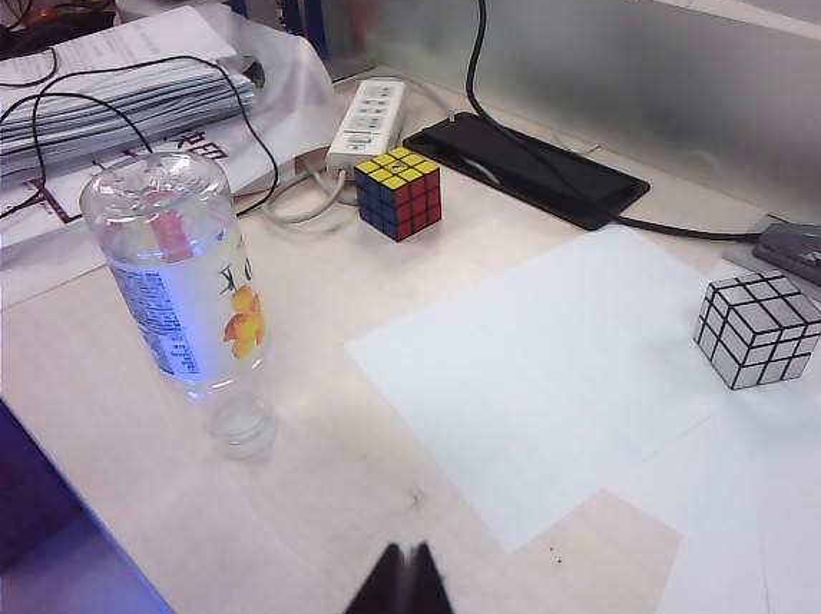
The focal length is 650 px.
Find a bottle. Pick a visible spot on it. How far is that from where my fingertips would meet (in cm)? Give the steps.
Where the fingertips would meet: at (405, 553), depth ~ 9.6 cm
Bottle: at (184, 291), depth ~ 31.4 cm
Forward = object depth - fingertip depth = 31.4 - 9.6 = 21.8 cm
Right of the fingertips ~ -12.7 cm
Down from the fingertips ~ -4.1 cm
Distance = sqrt(forward**2 + right**2 + down**2) = sqrt(21.8**2 + (-12.7)**2 + (-4.1)**2) = 25.6 cm
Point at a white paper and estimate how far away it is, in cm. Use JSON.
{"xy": [552, 371], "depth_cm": 48.9}
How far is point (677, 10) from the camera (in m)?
0.618
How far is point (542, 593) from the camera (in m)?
0.365
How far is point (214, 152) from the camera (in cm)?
67.4
